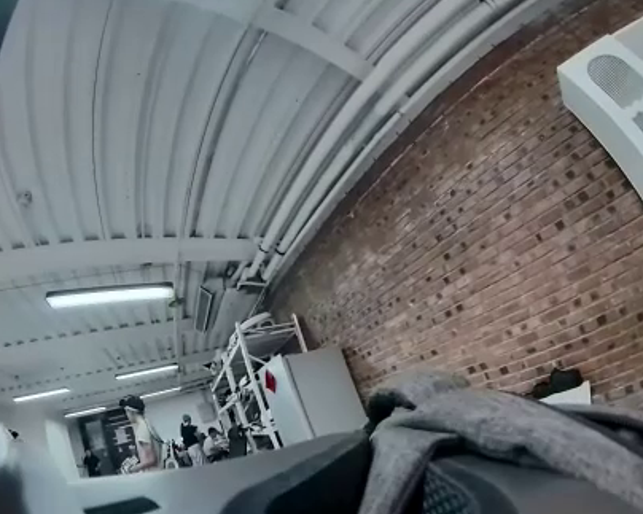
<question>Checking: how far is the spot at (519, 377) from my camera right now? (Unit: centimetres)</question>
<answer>roughly 82.3 cm</answer>
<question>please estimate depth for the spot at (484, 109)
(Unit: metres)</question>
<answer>roughly 1.112 m</answer>
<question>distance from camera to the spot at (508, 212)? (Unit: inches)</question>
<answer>roughly 38.8 in</answer>
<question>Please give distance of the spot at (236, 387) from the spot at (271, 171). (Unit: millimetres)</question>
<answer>roughly 2267 mm</answer>
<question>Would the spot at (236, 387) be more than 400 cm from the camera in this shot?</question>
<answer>no</answer>
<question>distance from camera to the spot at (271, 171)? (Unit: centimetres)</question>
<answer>roughly 210.3 cm</answer>
